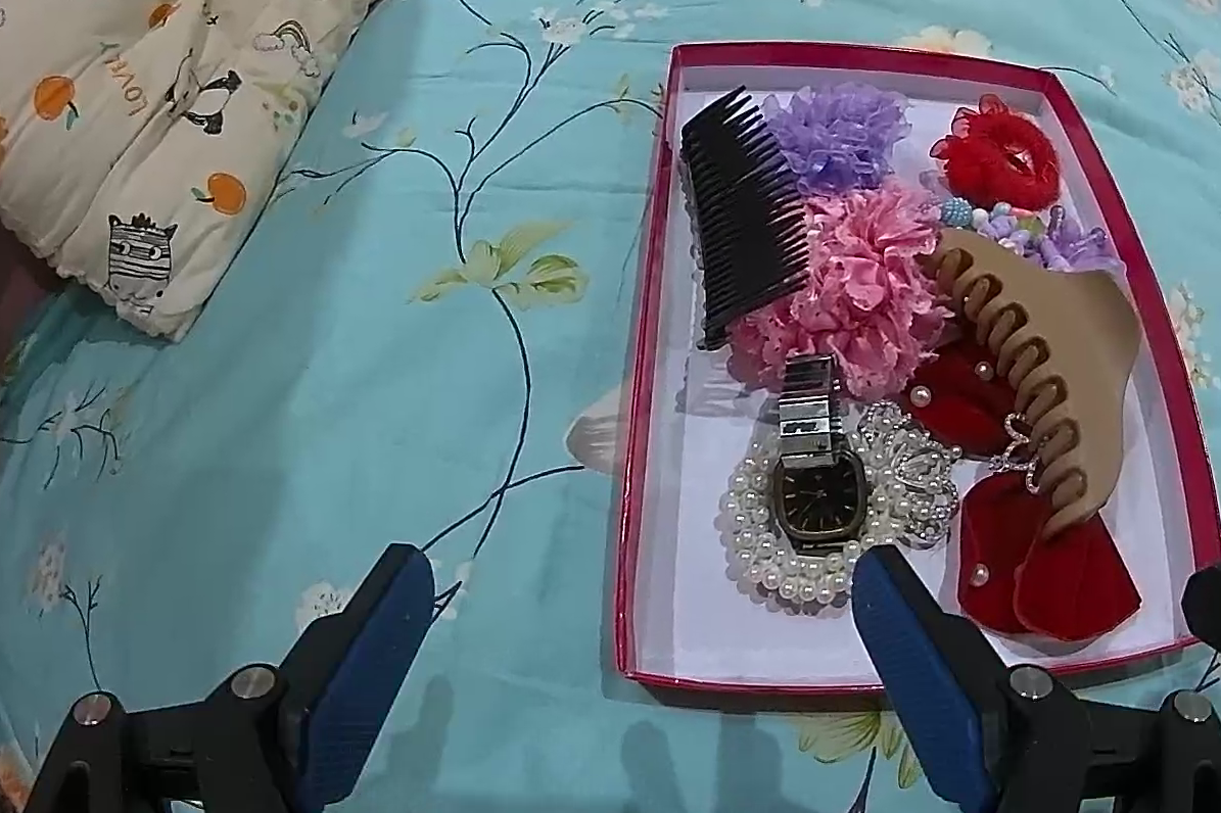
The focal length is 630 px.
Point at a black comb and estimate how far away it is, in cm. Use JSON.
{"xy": [743, 216], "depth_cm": 23.0}
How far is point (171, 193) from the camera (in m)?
0.257
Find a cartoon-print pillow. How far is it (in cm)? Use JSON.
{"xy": [181, 72], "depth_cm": 25.8}
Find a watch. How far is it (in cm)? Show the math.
Position in the image: (814, 489)
Opposite edges: (819, 356), (819, 556)
Size in pixels = 556 - 356 = 200 px
Real size ~ 6.3 cm
Distance from the camera = focal length * real size / size in pixels = 630 * 6.3 / 200 = 19.8 cm
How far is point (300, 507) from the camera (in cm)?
21.8
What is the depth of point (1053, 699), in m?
0.063
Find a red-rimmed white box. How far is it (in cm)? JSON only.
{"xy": [646, 368], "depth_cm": 20.6}
